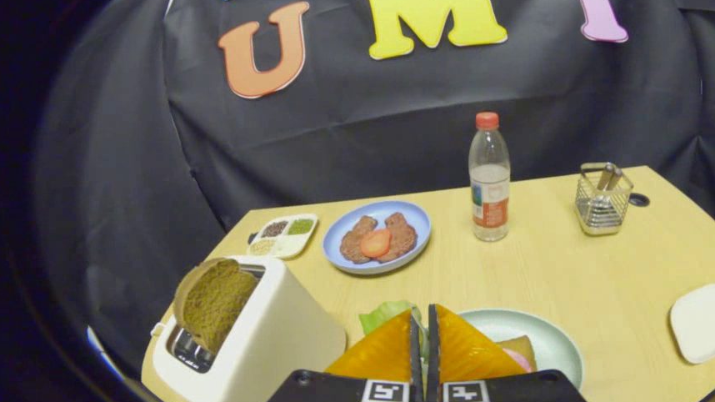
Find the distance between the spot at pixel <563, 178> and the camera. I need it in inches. roughly 19.6 inches
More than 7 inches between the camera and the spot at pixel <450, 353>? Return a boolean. false
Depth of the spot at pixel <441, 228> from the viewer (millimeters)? roughly 504 millimeters
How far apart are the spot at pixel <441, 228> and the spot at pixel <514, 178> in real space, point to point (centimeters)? roughly 35.0 centimeters
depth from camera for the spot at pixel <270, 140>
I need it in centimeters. roughly 80.4 centimeters
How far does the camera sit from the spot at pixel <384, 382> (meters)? roughly 0.067 meters
